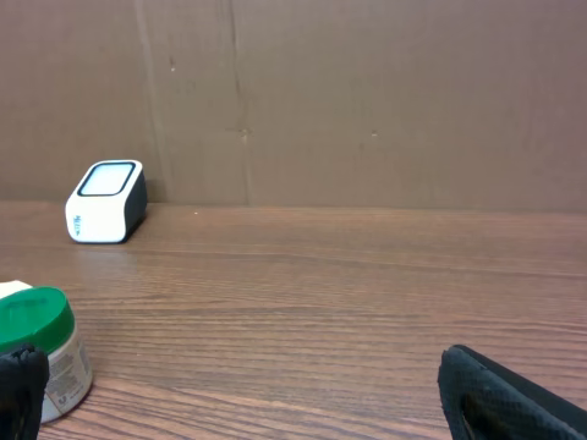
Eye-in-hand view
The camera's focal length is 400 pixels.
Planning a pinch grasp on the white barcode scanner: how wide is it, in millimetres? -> 116 mm
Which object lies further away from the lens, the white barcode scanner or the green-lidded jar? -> The white barcode scanner
